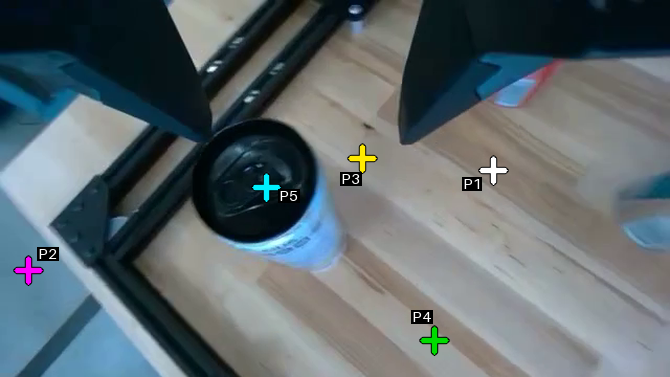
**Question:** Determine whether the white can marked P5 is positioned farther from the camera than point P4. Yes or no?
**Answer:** No

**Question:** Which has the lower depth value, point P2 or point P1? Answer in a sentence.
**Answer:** Of point P2 and point P1, the one in front from the camera's view is point P1.

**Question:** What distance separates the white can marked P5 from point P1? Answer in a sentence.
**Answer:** The white can marked P5 and point P1 are 21.7 centimetres apart.

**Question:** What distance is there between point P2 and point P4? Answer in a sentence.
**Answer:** The distance from point P2 to point P4 is 161.6 centimetres.

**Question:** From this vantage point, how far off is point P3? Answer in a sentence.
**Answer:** Point P3 appears at a camera distance of 30.2 centimetres.

